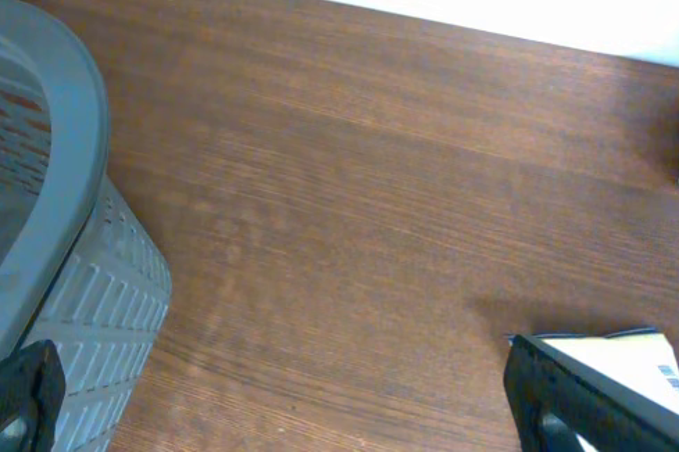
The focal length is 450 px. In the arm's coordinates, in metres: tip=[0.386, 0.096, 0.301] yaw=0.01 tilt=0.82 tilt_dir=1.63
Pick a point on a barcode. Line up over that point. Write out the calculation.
Barcode: pixel (667, 370)
Going straight down, the gripper lands at: (306, 373)
Gap right in the picture ~ 0.282 m
Gap up in the picture ~ 0.002 m
Picture right, in the arm's axes = (cos(yaw), sin(yaw)) = (cos(0.01), sin(0.01)) = (1.000, 0.010)
Picture up, in the arm's axes = (-sin(yaw), cos(yaw)) = (-0.010, 1.000)
Move = gap right * picture right + gap up * picture up = 0.282 * (1.000, 0.010) + 0.002 * (-0.010, 1.000) = (0.282, 0.005) m
Goal = tip + move = (0.386, 0.096) + (0.282, 0.005) = (0.668, 0.101) m
Distance to move = sqrt(0.282**2 + 0.005**2) = 0.282 m
Lined up already (within 0.02 m)? 0.282 >= 0.02, so no
